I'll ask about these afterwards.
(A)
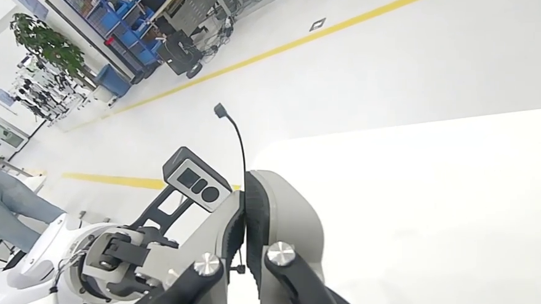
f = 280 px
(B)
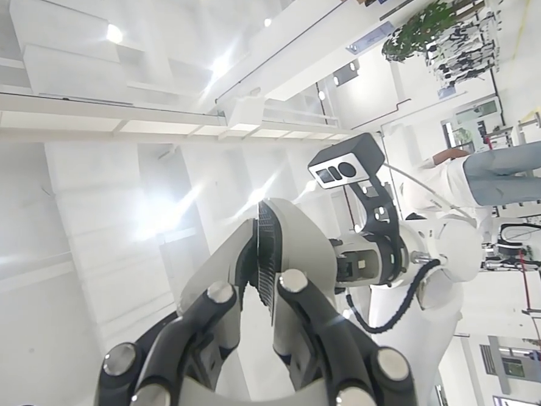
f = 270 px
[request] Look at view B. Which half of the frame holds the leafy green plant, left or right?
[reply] right
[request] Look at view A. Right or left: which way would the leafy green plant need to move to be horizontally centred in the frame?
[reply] right
